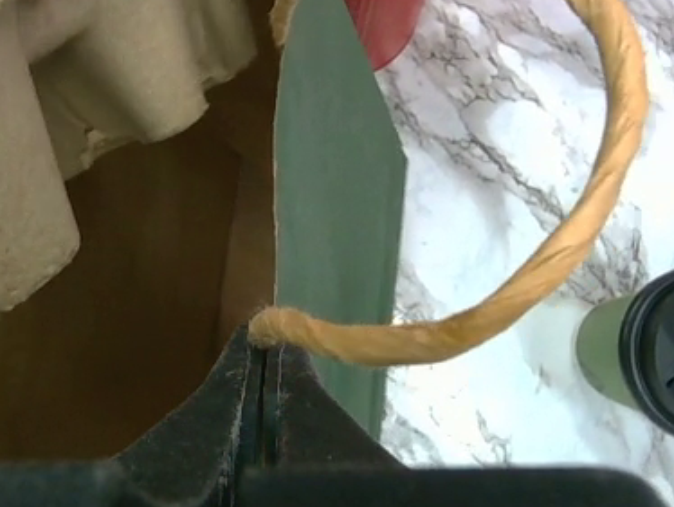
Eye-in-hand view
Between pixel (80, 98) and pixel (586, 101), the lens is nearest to pixel (80, 98).
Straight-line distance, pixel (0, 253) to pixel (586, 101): 45.1 cm.
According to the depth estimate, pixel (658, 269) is 47.7 cm from the camera.
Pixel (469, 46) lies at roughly 48.5 cm from the camera.
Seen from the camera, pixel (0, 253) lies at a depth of 10.5 cm.
